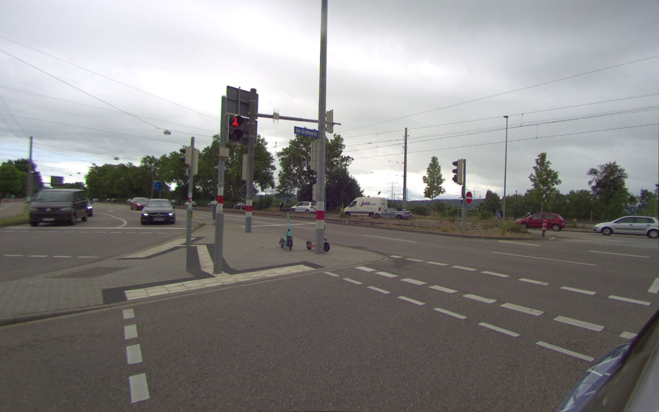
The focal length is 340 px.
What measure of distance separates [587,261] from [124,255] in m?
12.4

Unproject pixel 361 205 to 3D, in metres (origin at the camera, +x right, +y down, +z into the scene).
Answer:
(4.60, 0.44, 42.99)

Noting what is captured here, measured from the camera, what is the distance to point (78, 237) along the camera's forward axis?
1361 centimetres

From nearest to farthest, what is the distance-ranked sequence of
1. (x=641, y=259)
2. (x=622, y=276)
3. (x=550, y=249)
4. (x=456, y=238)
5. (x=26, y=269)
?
(x=622, y=276)
(x=26, y=269)
(x=641, y=259)
(x=550, y=249)
(x=456, y=238)

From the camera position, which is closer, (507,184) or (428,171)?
(507,184)

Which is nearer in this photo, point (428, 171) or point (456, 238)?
point (456, 238)

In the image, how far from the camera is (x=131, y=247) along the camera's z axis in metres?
11.2

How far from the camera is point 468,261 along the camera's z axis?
868 cm

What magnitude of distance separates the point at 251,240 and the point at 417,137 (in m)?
16.7

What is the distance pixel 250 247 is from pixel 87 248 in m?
5.11

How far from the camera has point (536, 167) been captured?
3844 cm

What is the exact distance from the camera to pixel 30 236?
14.1m

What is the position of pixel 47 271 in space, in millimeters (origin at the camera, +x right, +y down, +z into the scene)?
(-6033, 1445, 7414)

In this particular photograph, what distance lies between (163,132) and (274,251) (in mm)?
30581

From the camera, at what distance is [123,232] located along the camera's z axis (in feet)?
51.7

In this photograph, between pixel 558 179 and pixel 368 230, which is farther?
pixel 558 179

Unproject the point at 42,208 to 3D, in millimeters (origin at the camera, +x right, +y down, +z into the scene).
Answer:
(-14773, 312, 17778)

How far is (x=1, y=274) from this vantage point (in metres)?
7.00

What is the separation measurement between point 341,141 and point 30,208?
48.6m

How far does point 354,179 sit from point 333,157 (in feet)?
21.2

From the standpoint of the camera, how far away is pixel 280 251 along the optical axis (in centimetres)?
1004

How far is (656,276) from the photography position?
7178mm

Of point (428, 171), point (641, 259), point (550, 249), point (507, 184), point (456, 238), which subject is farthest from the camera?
point (428, 171)
